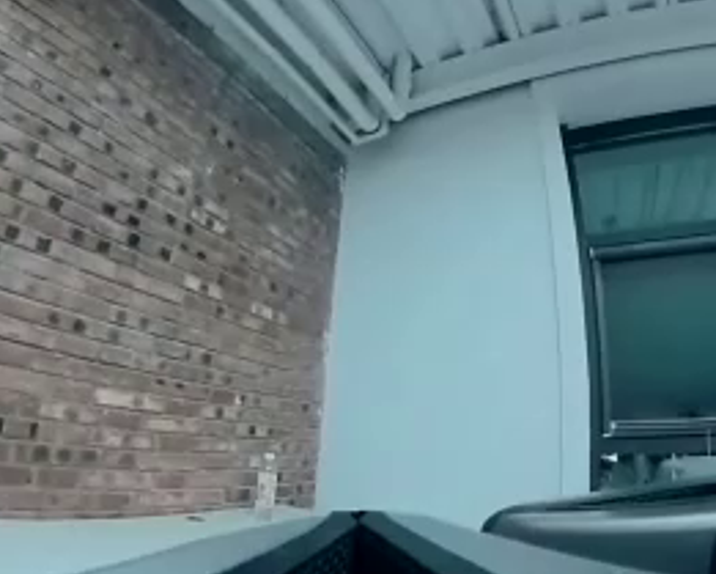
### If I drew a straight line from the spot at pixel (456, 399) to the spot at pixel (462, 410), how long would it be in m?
0.05

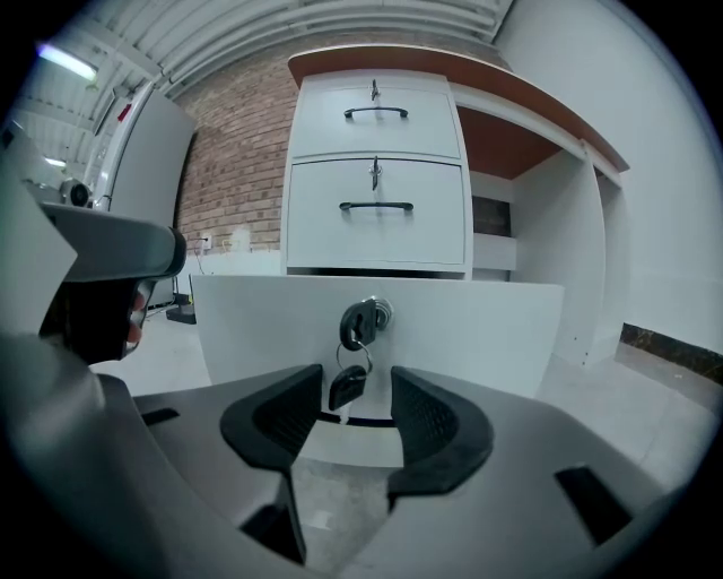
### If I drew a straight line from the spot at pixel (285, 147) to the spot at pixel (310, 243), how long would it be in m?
0.94

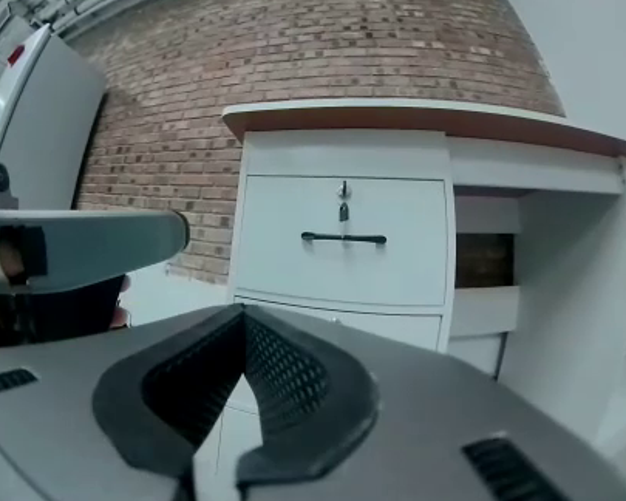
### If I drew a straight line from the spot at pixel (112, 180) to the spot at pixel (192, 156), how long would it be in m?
0.55

